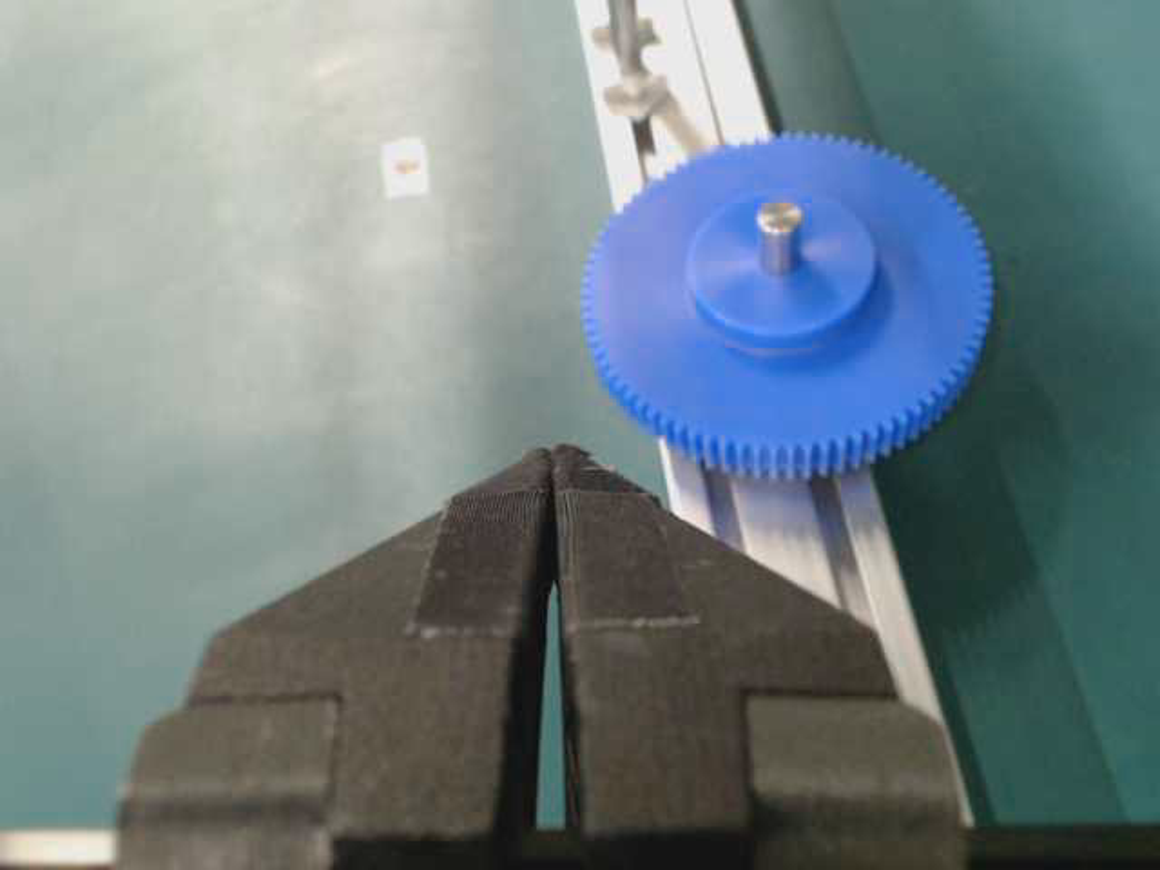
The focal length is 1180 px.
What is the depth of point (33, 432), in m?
0.43
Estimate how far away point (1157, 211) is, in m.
0.40
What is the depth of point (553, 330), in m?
0.41
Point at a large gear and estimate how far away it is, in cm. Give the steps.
Pixel: (803, 372)
Edges: (582, 306), (990, 306)
Apparent size = 990 - 582 = 408 px
Physical size ≈ 11.6 cm
Depth = focal length × physical size / apparent size = 1180 × 11.6 / 408 = 33.5 cm
